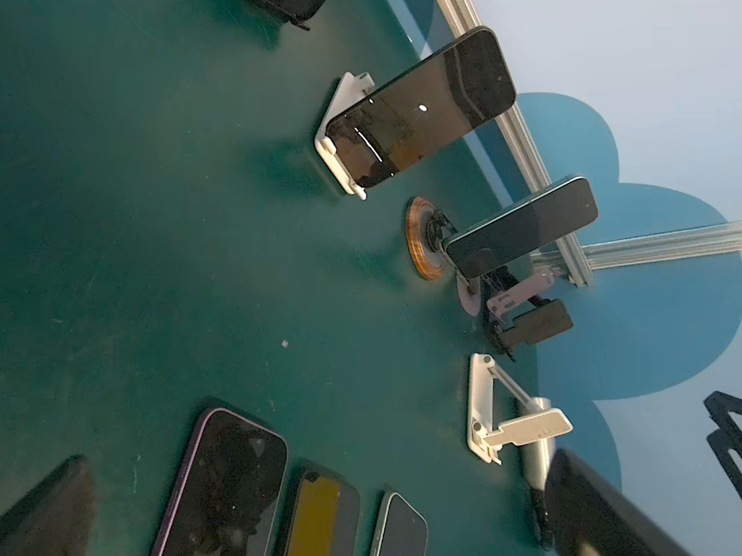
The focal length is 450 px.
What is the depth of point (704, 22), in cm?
54.2
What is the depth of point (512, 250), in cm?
46.0
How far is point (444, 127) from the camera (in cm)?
36.1
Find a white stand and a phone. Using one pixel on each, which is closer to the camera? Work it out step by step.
White stand: pixel (541, 423), depth ~ 49.1 cm
Phone: pixel (457, 88), depth ~ 34.2 cm
Comparison: 34.2 < 49.1
Answer: phone
